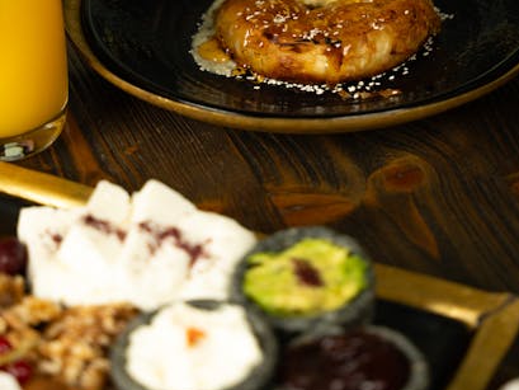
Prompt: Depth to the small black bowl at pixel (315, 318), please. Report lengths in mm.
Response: About 749 mm from the camera.

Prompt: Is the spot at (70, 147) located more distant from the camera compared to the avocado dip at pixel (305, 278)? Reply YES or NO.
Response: YES.

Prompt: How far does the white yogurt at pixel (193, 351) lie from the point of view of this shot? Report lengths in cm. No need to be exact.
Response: 73 cm or so.

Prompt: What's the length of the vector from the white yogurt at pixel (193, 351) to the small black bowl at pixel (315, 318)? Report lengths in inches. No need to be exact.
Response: I'd say 2 in.

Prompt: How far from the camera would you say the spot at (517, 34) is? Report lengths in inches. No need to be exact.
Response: Somewhere near 40 in.

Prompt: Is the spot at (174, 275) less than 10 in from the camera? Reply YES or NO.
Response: NO.

